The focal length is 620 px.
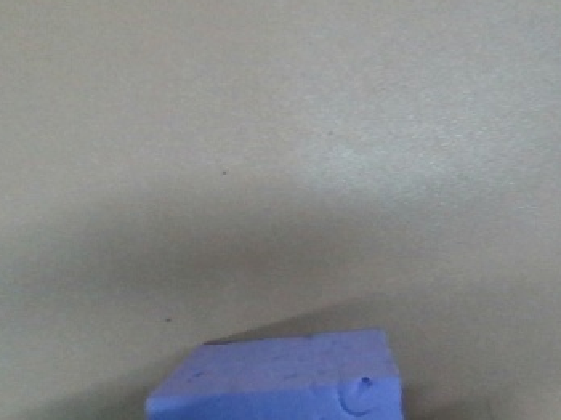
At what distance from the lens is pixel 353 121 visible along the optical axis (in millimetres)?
207

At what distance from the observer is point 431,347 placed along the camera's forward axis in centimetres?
20.6

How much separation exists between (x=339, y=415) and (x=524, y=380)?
8.5 centimetres

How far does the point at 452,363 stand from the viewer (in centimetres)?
20.5

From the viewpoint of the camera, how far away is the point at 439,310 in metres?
0.205

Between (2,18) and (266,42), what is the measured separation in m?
0.087

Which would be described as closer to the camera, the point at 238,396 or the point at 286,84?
the point at 238,396

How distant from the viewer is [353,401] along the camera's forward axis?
0.155 m

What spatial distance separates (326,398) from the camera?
0.155 m

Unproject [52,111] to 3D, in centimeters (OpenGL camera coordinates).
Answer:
(-7.4, 3.2, -21.4)

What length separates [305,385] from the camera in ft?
0.517

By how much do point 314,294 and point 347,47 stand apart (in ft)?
0.273

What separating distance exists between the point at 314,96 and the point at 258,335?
0.269 ft

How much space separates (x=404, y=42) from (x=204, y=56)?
6.7 cm

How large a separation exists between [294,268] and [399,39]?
0.277ft

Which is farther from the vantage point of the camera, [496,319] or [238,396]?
[496,319]

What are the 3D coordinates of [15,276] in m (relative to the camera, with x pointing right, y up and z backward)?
(-0.087, -0.022, -0.215)

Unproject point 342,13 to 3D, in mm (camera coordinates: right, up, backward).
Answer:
(21, 65, -206)

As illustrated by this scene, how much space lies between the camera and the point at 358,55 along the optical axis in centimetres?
20.6

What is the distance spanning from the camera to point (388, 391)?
6.09 inches
